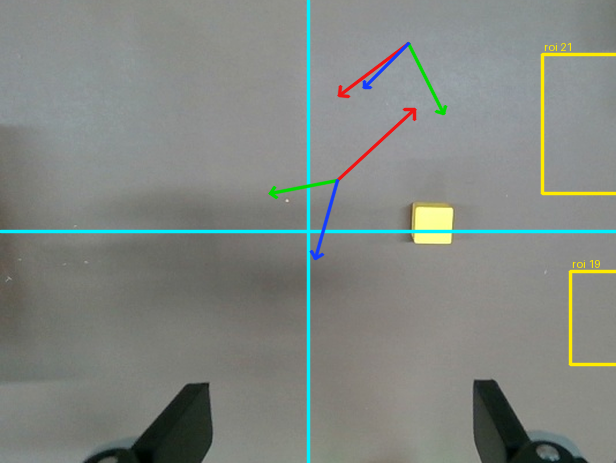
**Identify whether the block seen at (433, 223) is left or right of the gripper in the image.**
Right

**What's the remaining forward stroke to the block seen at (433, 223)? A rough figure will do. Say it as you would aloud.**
Seventeen inches

